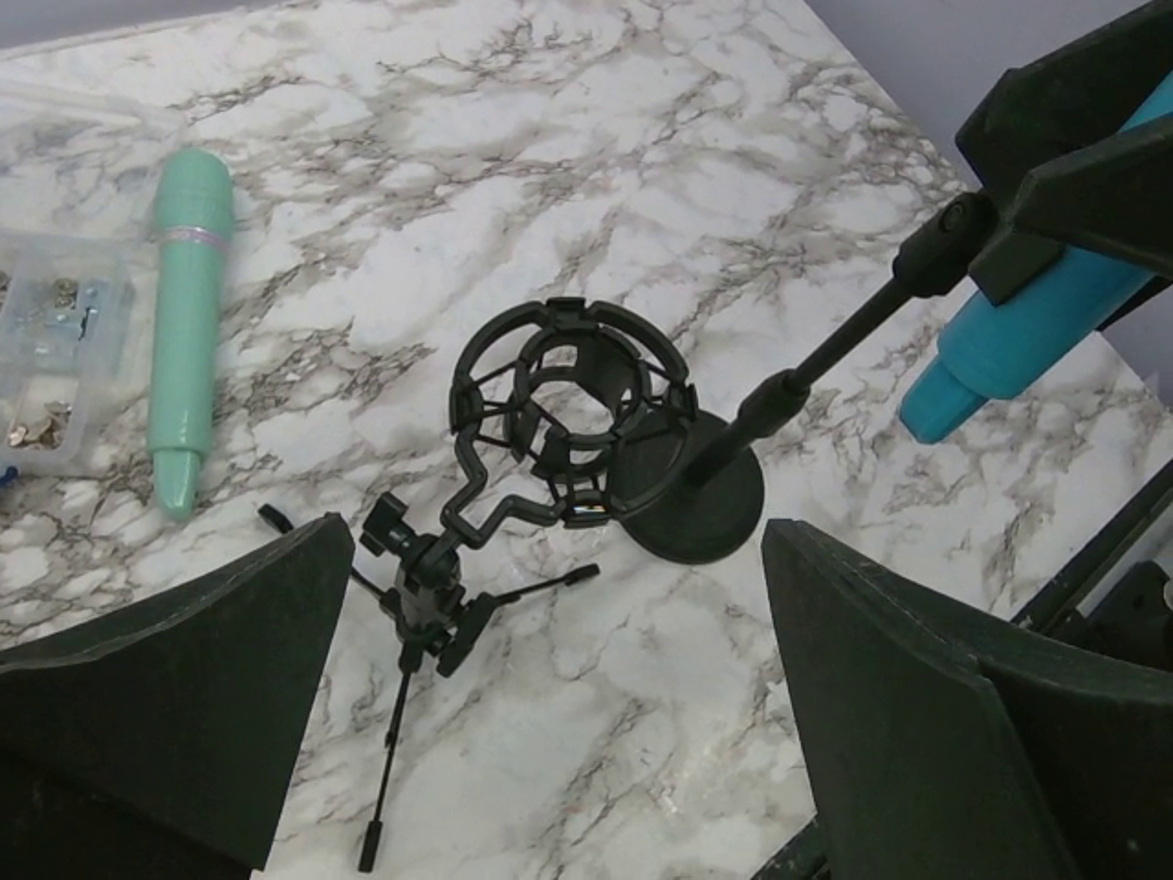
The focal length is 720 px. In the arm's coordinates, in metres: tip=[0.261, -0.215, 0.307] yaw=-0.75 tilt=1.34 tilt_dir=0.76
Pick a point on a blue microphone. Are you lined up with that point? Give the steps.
Blue microphone: at (996, 349)
Where the gripper would land if lowered vertically: (452, 701)
Gap right in the image: about 0.132 m
Gap up in the image: about 0.071 m
Image right, in the arm's axes = (cos(yaw), sin(yaw)) = (cos(-0.75), sin(-0.75)) = (0.732, -0.682)
Image up, in the arm's axes = (-sin(yaw), cos(yaw)) = (0.682, 0.732)
Move = gap right * image right + gap up * image up = 0.132 * (0.732, -0.682) + 0.071 * (0.682, 0.732) = (0.145, -0.038) m
Goal = tip + move = (0.261, -0.215) + (0.145, -0.038) = (0.406, -0.253) m
Length of the move = sqrt(0.145^2 + (-0.038)^2) = 0.150 m
Lined up (within 0.02 m)? 0.150 >= 0.02, so no
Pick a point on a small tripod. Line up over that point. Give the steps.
Small tripod: at (429, 563)
Where the gripper would land if lowered vertically: (452, 701)
Gap right in the image: about -0.023 m
Gap up in the image: about 0.021 m
Image right, in the arm's axes = (cos(yaw), sin(yaw)) = (cos(-0.75), sin(-0.75)) = (0.732, -0.682)
Image up, in the arm's axes = (-sin(yaw), cos(yaw)) = (0.682, 0.732)
Move = gap right * image right + gap up * image up = -0.023 * (0.732, -0.682) + 0.021 * (0.682, 0.732) = (-0.003, 0.031) m
Goal = tip + move = (0.261, -0.215) + (-0.003, 0.031) = (0.258, -0.184) m
Length of the move = sqrt((-0.003)^2 + 0.031^2) = 0.031 m
Lined up already (within 0.02 m)? 0.031 >= 0.02, so no
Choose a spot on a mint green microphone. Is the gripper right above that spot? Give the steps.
Mint green microphone: at (193, 200)
Where the gripper would land if lowered vertically: (452, 701)
Gap right in the image: about -0.184 m
Gap up in the image: about 0.278 m
Image right, in the arm's axes = (cos(yaw), sin(yaw)) = (cos(-0.75), sin(-0.75)) = (0.732, -0.682)
Image up, in the arm's axes = (-sin(yaw), cos(yaw)) = (0.682, 0.732)
Move = gap right * image right + gap up * image up = -0.184 * (0.732, -0.682) + 0.278 * (0.682, 0.732) = (0.055, 0.329) m
Goal = tip + move = (0.261, -0.215) + (0.055, 0.329) = (0.316, 0.114) m
Length of the move = sqrt(0.055^2 + 0.329^2) = 0.334 m
Lined up (within 0.02 m)? 0.334 >= 0.02, so no
